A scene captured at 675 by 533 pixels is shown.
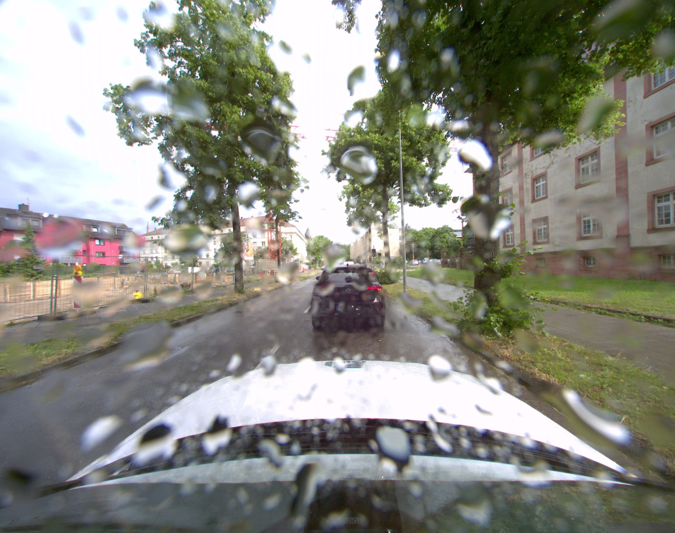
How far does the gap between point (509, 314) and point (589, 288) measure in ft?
24.3

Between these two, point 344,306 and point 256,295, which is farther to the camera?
point 256,295

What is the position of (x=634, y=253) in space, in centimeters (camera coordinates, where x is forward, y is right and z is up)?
(1320, 1529, 61)

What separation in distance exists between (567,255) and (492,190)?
1731 cm

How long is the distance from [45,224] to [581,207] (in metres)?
80.5

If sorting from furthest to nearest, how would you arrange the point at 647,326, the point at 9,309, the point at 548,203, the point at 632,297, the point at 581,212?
the point at 9,309 > the point at 548,203 > the point at 581,212 > the point at 632,297 > the point at 647,326

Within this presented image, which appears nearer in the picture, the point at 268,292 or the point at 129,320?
the point at 129,320

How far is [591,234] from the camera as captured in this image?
1564cm

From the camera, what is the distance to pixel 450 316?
20.5ft

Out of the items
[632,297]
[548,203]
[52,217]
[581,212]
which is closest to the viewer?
[632,297]

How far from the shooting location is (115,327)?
6.29 m

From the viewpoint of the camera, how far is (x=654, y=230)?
40.3 ft

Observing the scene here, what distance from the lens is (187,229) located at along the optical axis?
11.0 meters

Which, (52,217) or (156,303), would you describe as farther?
(52,217)

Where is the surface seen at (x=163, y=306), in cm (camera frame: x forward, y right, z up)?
(958, -678, -155)

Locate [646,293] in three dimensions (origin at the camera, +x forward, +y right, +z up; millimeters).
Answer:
(7512, 9053, -847)

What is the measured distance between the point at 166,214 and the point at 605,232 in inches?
914

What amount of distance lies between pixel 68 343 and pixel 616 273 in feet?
74.6

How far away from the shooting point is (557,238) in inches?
706

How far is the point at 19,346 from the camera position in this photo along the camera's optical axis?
16.0 ft

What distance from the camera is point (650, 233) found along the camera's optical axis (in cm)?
1252

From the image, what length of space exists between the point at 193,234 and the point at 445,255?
34.9 m

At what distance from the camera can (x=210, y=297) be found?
12.2 meters
